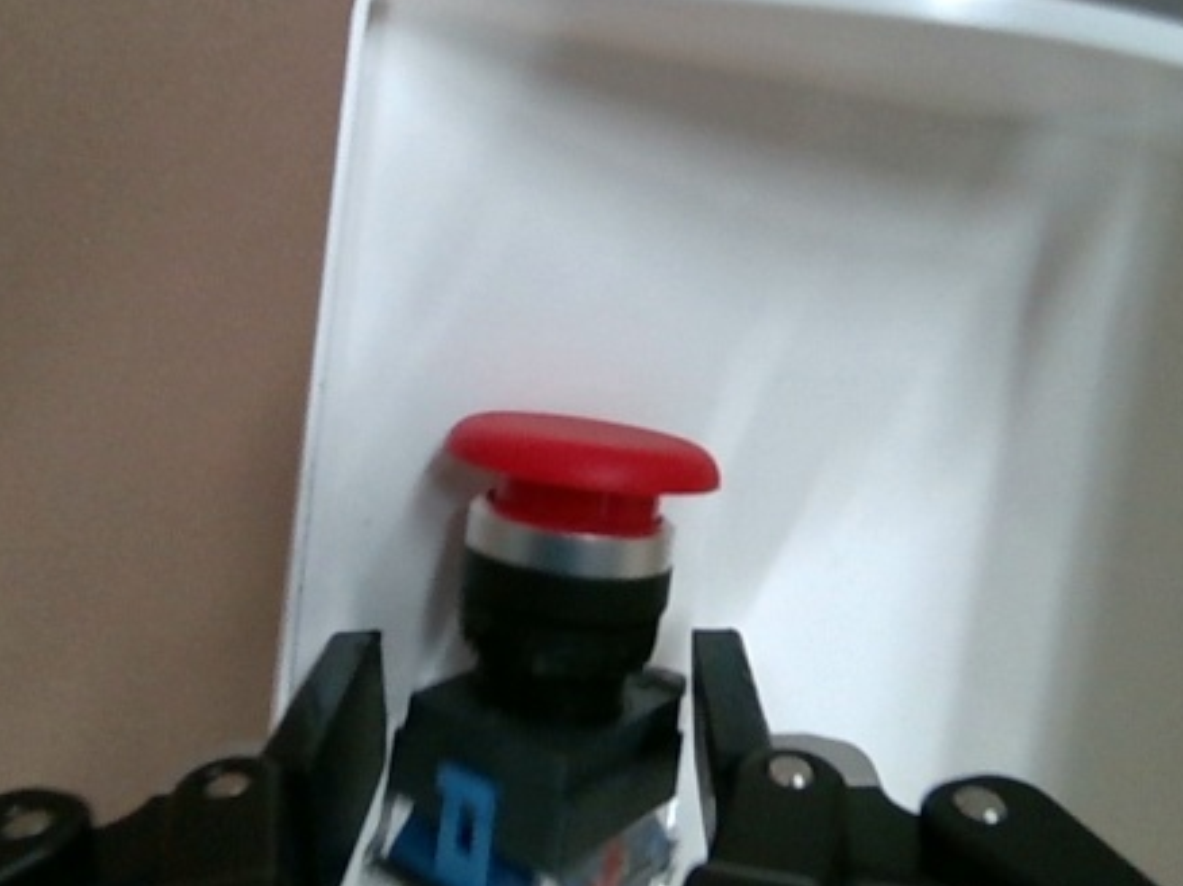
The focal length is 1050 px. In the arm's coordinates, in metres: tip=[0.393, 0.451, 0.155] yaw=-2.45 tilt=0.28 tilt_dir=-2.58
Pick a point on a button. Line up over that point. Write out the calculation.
Button: pixel (557, 595)
Where the gripper would land: (534, 681)
Error right in the picture ~ -0.001 m
Error up in the picture ~ 0.023 m
Picture right, in the arm's axes = (cos(yaw), sin(yaw)) = (cos(-2.45), sin(-2.45)) = (-0.770, -0.638)
Picture up, in the arm's axes = (-sin(yaw), cos(yaw)) = (0.638, -0.770)
Move = error right * picture right + error up * picture up = -0.001 * (-0.770, -0.638) + 0.023 * (0.638, -0.770) = (0.015, -0.017) m
Target = tip + move = (0.393, 0.451) + (0.015, -0.017) = (0.408, 0.434) m
Distance to move = sqrt(0.015**2 + (-0.017)**2) = 0.023 m
Lined up before the move (within 0.02 m)? 0.023 >= 0.02, so no
